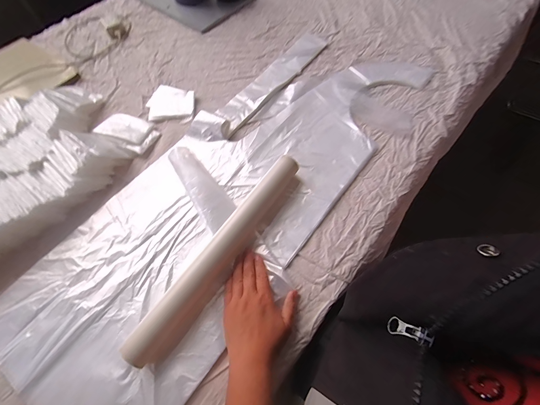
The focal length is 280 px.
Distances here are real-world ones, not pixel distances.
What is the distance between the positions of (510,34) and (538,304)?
0.84m

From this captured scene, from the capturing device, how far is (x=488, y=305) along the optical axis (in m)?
0.15

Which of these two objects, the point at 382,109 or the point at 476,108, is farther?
the point at 476,108

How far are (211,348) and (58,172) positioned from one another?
0.38m

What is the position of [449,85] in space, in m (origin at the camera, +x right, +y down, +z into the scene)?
(0.374, -0.244, 0.594)

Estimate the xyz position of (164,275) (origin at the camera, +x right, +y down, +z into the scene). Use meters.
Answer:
(-0.157, 0.108, 0.424)

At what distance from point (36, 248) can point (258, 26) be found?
2.241ft

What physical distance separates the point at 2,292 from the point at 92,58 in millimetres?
543

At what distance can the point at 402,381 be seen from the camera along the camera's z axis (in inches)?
7.64

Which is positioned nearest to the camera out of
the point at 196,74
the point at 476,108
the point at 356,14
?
the point at 196,74

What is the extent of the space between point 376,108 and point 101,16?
0.76m

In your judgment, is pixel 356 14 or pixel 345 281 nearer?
pixel 345 281

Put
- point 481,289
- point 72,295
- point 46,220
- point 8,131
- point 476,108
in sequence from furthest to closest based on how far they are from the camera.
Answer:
point 476,108 → point 8,131 → point 46,220 → point 72,295 → point 481,289

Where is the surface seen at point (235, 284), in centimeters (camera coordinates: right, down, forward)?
(-4.8, 11.5, 39.8)

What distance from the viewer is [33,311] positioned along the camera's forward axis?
0.40 meters

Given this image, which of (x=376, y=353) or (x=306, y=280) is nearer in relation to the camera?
(x=376, y=353)

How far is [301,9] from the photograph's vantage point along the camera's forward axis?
0.74 m

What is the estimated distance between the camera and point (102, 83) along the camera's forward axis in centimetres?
64.1

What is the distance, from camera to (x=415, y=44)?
2.145 ft

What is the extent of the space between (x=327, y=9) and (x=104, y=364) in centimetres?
87.2

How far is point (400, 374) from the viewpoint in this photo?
7.76 inches

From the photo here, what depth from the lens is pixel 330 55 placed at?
0.66 metres

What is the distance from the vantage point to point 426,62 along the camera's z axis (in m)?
0.62
